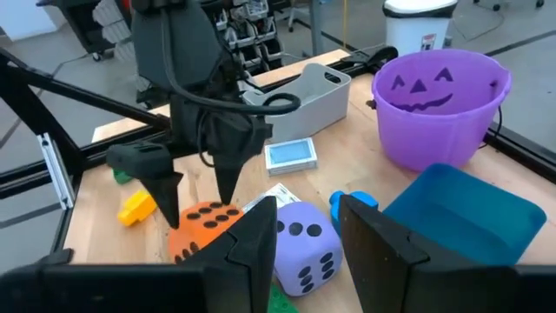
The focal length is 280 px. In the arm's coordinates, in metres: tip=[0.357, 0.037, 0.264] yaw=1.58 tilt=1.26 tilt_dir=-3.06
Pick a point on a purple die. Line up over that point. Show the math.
Purple die: pixel (307, 261)
Spot straight below the gripper: below the image
Error right in the image ≈ -0.022 m
Error up in the image ≈ 0.088 m
Image right, in the arm's axes = (cos(yaw), sin(yaw)) = (cos(1.58), sin(1.58)) = (-0.009, 1.000)
Image up, in the arm's axes = (-sin(yaw), cos(yaw)) = (-1.000, -0.009)
Move = error right × image right + error up × image up = -0.022 × (-0.009, 1.000) + 0.088 × (-1.000, -0.009) = (-0.088, -0.023) m
New position = tip + move = (0.357, 0.037) + (-0.088, -0.023) = (0.269, 0.014) m
Distance to move = √((-0.088)² + (-0.023)²) = 0.091 m
Lined up before the move (within 0.02 m)? 0.091 ≥ 0.02, so no
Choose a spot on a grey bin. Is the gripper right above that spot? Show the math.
Grey bin: pixel (296, 124)
Spot straight below the gripper: below the image
Error right in the image ≈ -0.023 m
Error up in the image ≈ 0.375 m
Image right, in the arm's axes = (cos(yaw), sin(yaw)) = (cos(1.58), sin(1.58)) = (-0.009, 1.000)
Image up, in the arm's axes = (-sin(yaw), cos(yaw)) = (-1.000, -0.009)
Move = error right × image right + error up × image up = -0.023 × (-0.009, 1.000) + 0.375 × (-1.000, -0.009) = (-0.375, -0.026) m
New position = tip + move = (0.357, 0.037) + (-0.375, -0.026) = (-0.018, 0.011) m
Distance to move = √((-0.375)² + (-0.026)²) = 0.376 m
Lined up (within 0.02 m)? 0.376 ≥ 0.02, so no
